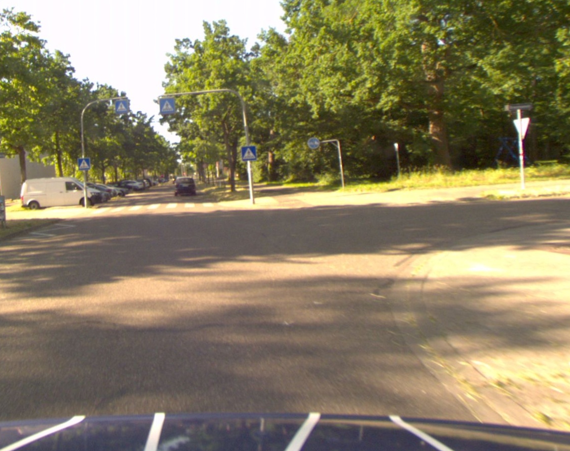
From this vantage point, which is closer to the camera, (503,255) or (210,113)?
(503,255)

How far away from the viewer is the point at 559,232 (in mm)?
11505

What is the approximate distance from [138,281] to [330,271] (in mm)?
3123

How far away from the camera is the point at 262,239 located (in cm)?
1156

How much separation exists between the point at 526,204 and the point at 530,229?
227 inches

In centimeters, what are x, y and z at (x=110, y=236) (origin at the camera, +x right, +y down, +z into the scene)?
(-510, 37, 1263)

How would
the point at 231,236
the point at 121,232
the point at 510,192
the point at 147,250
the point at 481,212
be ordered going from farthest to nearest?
the point at 510,192, the point at 481,212, the point at 121,232, the point at 231,236, the point at 147,250

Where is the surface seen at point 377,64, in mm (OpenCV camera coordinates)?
(3977, -7553, 22796)

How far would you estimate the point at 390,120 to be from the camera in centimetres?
3328

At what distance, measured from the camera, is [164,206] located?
24.7 metres

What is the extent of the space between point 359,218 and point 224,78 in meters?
19.3

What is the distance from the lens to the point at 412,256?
916cm

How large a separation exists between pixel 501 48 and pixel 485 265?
18266 millimetres

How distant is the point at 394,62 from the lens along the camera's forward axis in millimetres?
22759

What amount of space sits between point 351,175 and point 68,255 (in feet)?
90.6

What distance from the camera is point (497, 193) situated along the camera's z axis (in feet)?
65.2

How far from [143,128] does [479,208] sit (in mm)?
66964

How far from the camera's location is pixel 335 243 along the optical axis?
420 inches

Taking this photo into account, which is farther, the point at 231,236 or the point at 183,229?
the point at 183,229

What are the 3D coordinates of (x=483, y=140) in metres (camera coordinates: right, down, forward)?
(19.09, -8.91, 53.61)

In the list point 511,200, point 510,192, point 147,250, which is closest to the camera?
point 147,250

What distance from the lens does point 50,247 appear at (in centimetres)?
1104

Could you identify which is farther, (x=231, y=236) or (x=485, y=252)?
(x=231, y=236)
